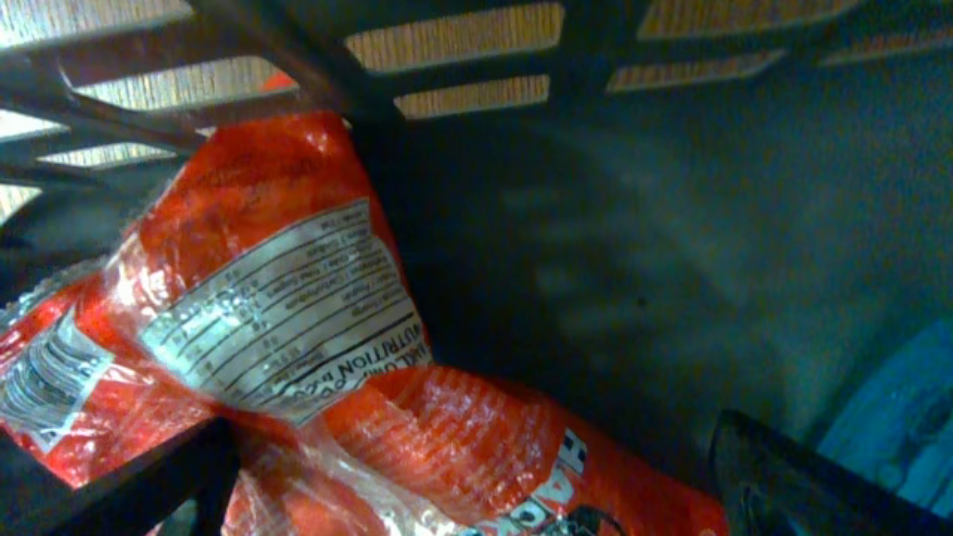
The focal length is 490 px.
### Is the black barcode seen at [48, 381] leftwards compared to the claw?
yes

